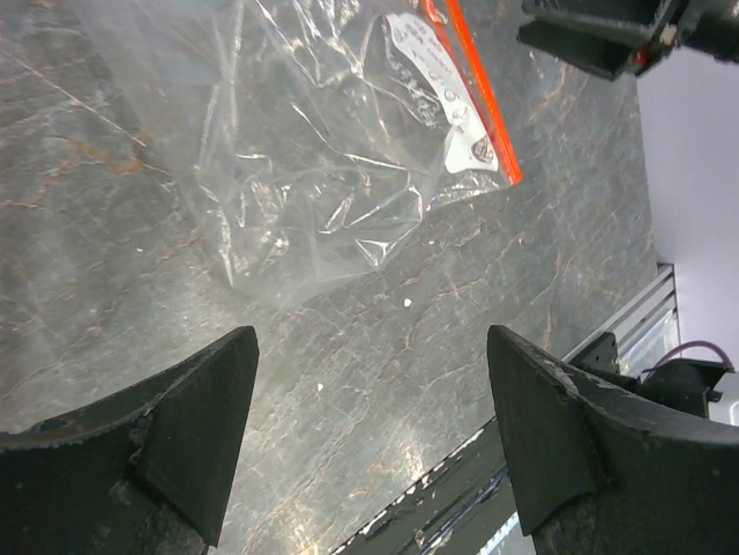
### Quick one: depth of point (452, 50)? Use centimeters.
Approximately 33.0 centimeters

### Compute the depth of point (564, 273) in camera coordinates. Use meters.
Approximately 0.504 meters

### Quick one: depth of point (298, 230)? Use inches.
Approximately 11.9 inches

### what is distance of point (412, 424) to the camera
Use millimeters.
Approximately 375 millimeters

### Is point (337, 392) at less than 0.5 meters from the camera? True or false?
True

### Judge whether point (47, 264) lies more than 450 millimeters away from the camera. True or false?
False

